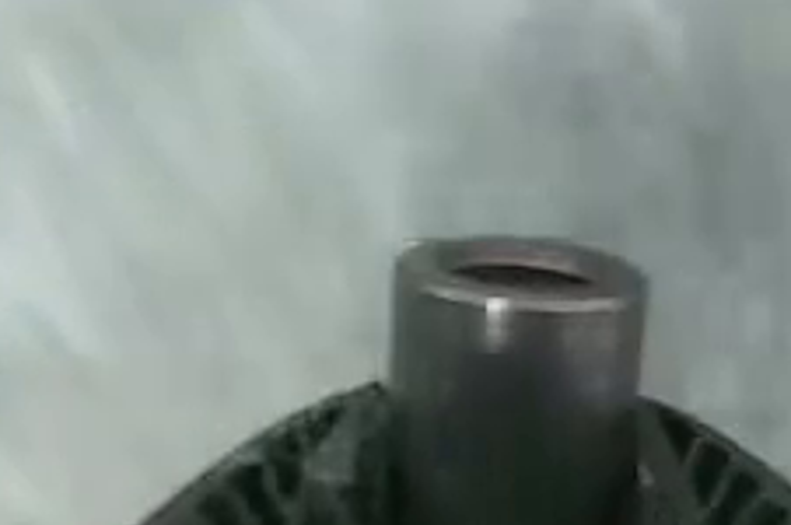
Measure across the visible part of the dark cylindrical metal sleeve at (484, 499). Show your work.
Actual size ≈ 1.6 cm
Endpoints: (392, 494), (612, 507)
Size in the image = sqrt((612 - 392)^2 + (507 - 494)^2) = 220 px
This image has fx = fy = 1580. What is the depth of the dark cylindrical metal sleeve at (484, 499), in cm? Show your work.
Distance = focal length * actual size / size in the image = 1580 * 1.6 / 220 = 11.5 cm
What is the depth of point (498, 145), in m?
0.15
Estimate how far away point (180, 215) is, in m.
0.15
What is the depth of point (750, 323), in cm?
15.3
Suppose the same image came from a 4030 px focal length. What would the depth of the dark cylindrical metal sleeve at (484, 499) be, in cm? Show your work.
Distance = focal length * actual size / size in the image = 4030 * 1.6 / 220 = 29.3 cm
